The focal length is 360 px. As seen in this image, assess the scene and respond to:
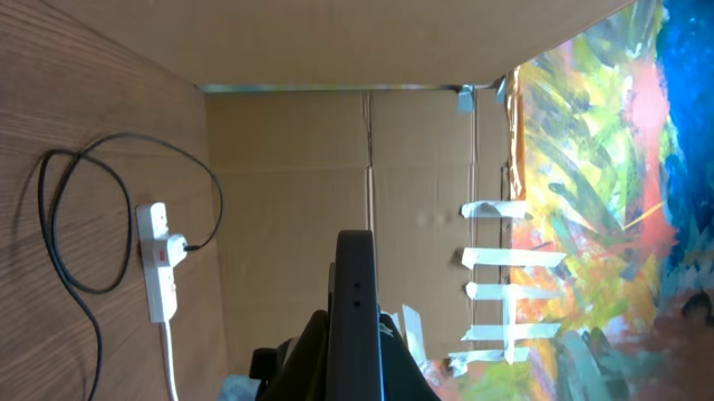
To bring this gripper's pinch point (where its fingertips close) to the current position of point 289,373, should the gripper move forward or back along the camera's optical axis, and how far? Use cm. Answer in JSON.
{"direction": "back", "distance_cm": 3.3}

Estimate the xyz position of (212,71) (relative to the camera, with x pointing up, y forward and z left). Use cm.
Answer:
(27.4, 76.1, 30.7)

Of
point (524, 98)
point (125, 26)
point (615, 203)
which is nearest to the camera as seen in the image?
point (125, 26)

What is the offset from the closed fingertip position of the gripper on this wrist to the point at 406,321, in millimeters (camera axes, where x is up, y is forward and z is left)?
(-325, 987, -146)

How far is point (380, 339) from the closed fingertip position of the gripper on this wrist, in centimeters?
2.2

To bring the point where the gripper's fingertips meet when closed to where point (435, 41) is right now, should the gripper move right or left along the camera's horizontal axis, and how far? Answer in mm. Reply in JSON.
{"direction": "right", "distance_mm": 132}

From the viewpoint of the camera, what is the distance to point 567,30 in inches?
22.24

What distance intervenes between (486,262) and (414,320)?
0.277 meters

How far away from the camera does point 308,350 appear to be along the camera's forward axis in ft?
0.232

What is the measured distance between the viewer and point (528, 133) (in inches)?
40.79

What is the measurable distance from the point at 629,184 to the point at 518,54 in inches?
26.94

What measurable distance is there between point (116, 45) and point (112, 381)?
0.496 metres

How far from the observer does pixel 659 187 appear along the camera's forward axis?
1.096 m

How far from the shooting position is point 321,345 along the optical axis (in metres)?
0.073

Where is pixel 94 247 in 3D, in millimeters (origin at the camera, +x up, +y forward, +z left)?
(-62, 478, 351)

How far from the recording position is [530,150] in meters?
1.043

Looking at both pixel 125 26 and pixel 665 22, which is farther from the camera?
pixel 665 22

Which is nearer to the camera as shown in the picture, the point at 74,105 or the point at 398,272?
the point at 74,105

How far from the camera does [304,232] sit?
1.019 m

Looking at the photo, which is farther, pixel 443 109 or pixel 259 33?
pixel 443 109

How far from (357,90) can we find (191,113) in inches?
16.61

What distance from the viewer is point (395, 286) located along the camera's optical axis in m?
1.064

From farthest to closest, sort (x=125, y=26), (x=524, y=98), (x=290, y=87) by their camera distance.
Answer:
1. (x=524, y=98)
2. (x=290, y=87)
3. (x=125, y=26)

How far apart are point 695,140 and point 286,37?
1.250m

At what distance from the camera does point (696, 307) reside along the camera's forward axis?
3.823 feet

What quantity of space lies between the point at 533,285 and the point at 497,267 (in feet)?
0.445

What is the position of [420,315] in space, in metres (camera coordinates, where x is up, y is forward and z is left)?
(-0.343, 1.083, -0.185)
